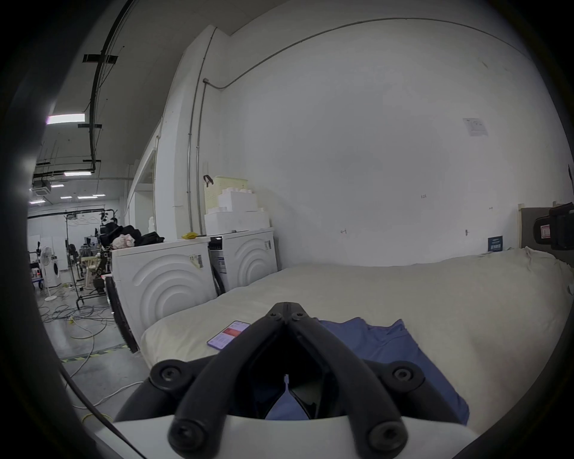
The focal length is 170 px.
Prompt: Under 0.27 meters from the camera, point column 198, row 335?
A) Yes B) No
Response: B

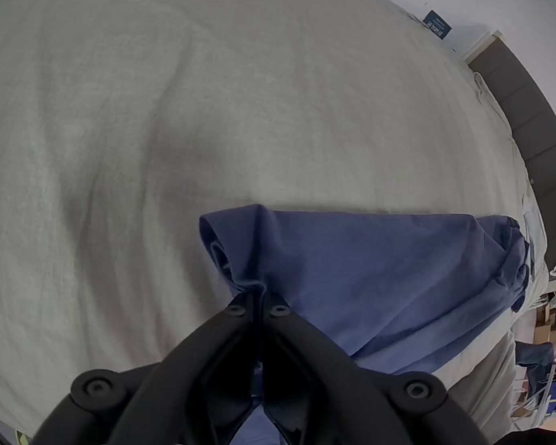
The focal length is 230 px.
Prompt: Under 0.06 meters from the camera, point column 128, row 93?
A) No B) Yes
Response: A

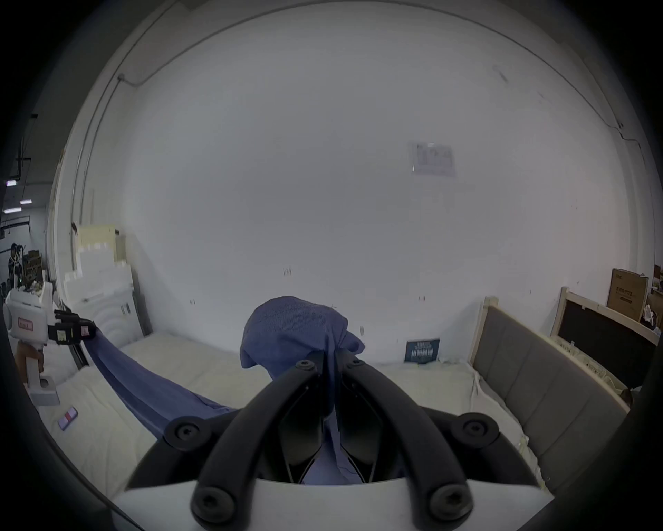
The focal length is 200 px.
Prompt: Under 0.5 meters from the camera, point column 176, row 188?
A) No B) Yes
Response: A

